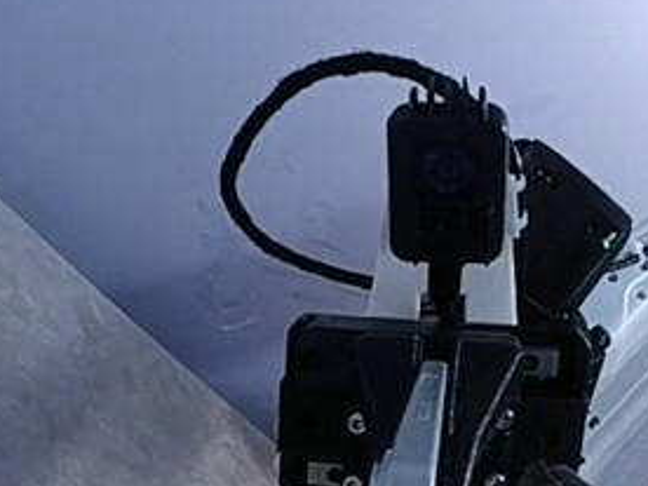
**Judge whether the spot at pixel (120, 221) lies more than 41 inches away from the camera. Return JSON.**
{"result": false}

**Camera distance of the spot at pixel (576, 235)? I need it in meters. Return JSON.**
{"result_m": 0.340}

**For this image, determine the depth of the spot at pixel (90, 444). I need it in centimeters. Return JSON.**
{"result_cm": 50.3}

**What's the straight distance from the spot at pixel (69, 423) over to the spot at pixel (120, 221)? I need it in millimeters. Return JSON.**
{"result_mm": 306}

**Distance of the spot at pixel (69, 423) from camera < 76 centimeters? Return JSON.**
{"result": true}

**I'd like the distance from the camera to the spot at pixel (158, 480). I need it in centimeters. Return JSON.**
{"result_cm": 52.9}

